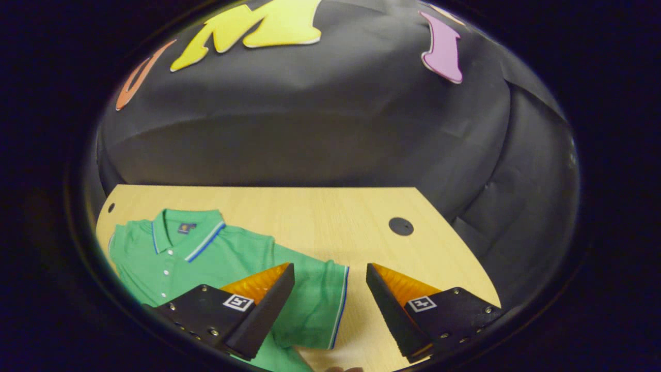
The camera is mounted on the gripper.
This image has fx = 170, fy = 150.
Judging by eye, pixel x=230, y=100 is 0.227m from the camera.
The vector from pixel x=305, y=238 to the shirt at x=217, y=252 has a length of 0.145m.
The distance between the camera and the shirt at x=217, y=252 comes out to 0.183m.
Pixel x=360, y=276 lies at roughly 0.202m from the camera.
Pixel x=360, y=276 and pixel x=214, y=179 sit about 0.383m from each other.
